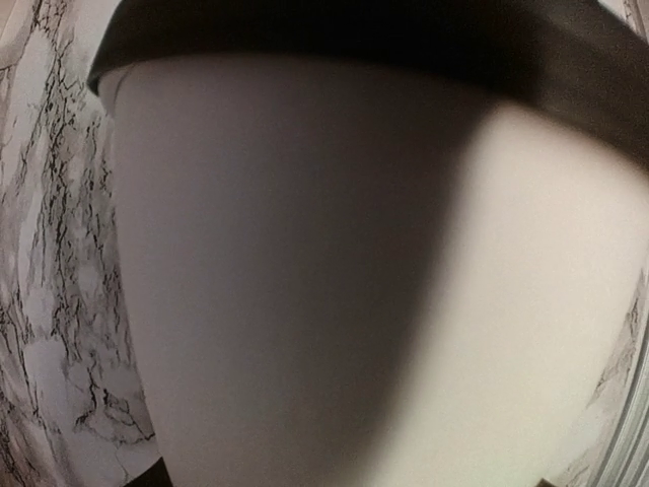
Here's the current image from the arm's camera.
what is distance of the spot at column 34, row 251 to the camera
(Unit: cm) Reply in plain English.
The depth is 10.1 centimetres.

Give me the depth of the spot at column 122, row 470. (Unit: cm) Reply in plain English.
That's 10.6 centimetres.

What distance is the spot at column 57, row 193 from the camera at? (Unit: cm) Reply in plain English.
Depth: 10.1 centimetres.

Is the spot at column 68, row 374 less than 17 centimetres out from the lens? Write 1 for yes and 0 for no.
1

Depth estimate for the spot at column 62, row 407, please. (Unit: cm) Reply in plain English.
Somewhere near 10.4 centimetres.

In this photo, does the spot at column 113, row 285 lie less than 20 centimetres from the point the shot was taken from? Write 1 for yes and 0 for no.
1

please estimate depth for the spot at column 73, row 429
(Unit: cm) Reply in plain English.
Approximately 10.4 centimetres.

